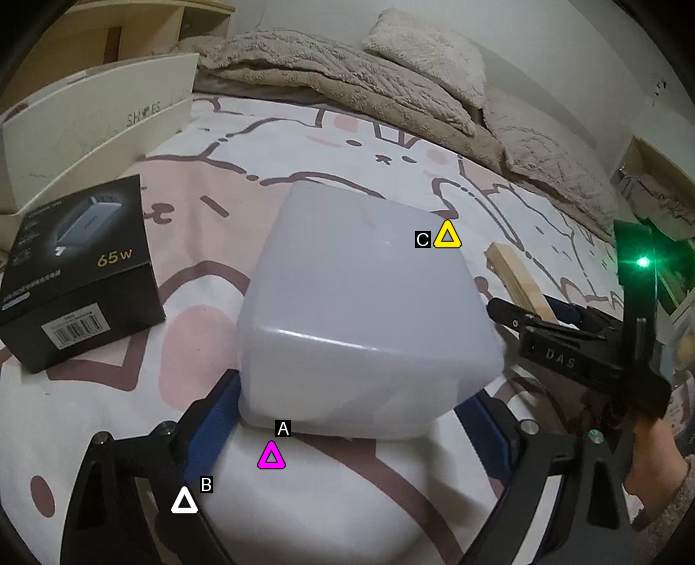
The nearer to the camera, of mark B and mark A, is mark B.
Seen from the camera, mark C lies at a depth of 11 cm.
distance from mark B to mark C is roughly 14 cm
